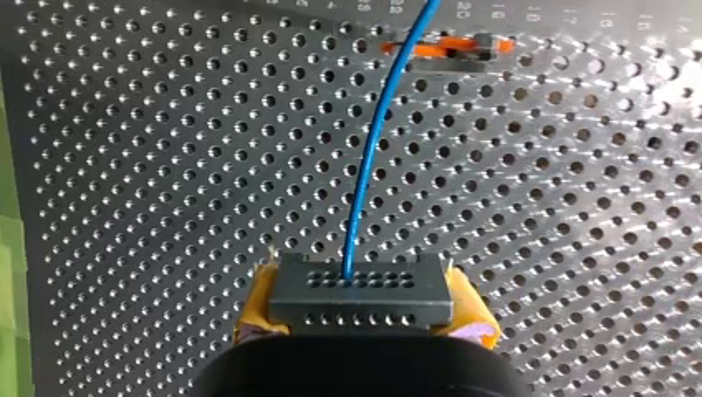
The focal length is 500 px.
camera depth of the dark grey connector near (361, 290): 0.113 m
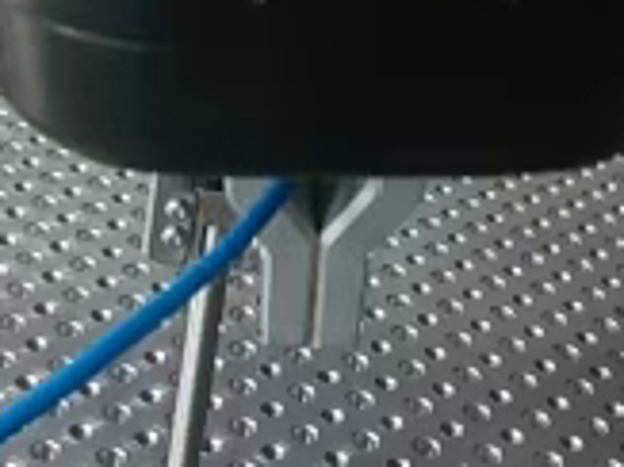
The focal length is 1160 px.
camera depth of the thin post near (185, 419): 0.282 m
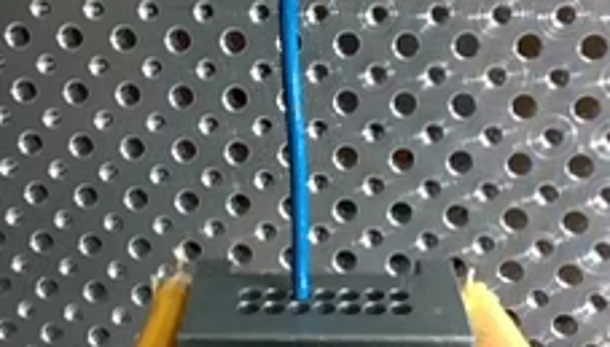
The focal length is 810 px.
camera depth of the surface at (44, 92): 0.301 m
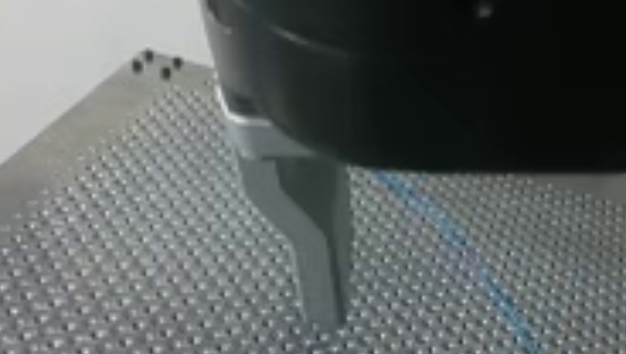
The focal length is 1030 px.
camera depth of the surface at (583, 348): 0.772 m
